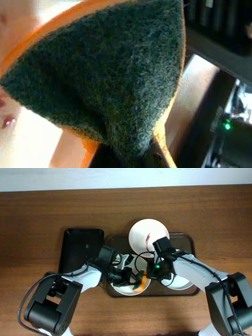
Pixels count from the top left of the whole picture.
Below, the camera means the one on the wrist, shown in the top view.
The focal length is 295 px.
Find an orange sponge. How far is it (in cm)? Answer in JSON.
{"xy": [103, 75], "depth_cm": 8.2}
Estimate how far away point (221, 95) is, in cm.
38.6
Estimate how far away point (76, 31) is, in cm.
8.0
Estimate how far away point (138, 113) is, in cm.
8.2
